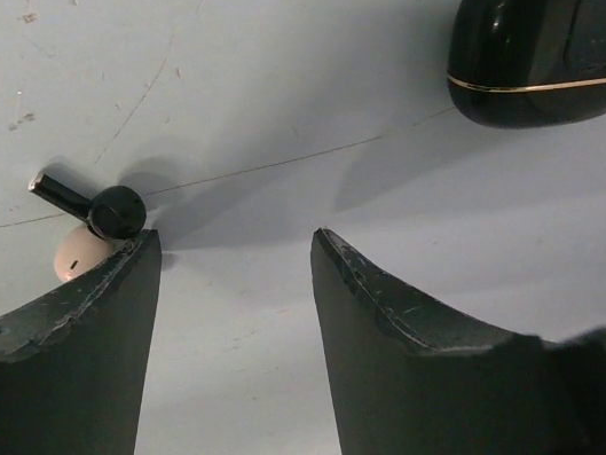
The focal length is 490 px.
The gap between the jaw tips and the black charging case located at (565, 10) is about 10.3 centimeters.
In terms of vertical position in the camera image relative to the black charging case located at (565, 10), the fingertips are further down.
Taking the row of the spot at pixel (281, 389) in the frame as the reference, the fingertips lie above it.
